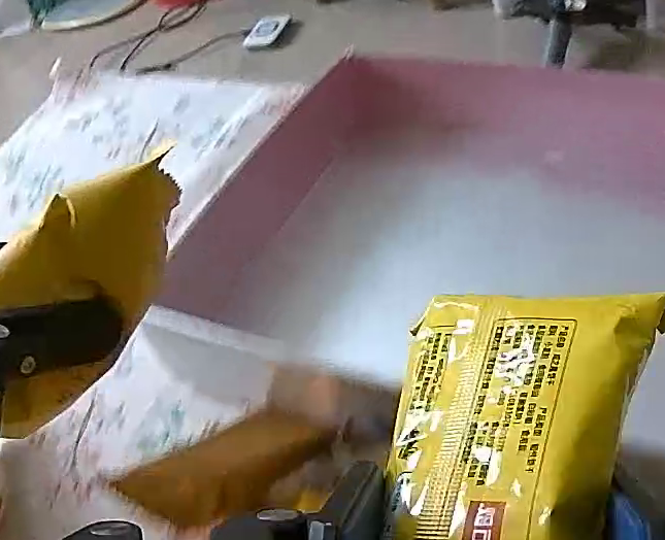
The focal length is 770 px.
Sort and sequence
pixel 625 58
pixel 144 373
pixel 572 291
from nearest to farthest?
pixel 572 291
pixel 144 373
pixel 625 58

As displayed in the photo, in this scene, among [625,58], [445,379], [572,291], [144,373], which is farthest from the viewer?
[625,58]

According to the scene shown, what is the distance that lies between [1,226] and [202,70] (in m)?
0.810

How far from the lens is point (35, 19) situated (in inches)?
63.57

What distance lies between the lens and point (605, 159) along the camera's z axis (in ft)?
1.192

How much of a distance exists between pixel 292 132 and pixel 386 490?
0.907ft

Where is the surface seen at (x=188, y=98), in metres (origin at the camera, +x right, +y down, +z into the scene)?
(-0.102, -0.116, 0.512)

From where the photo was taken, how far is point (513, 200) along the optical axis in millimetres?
360

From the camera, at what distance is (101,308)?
20.6 cm

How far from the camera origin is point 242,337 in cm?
28.0

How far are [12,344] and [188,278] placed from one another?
160mm

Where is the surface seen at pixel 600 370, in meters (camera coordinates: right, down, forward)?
(0.046, 0.017, 0.125)

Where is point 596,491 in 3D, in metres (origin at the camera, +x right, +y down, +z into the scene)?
(0.042, 0.036, 0.117)

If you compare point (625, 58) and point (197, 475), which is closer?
point (197, 475)

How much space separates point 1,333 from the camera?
174mm

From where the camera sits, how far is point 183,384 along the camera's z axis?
1.105 ft

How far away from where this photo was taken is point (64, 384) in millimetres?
201

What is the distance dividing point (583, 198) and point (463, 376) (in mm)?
239

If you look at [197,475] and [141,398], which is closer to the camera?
[197,475]

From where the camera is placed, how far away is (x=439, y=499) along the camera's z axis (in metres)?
0.124

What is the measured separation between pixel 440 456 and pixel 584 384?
2.8cm

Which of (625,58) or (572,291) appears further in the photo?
(625,58)
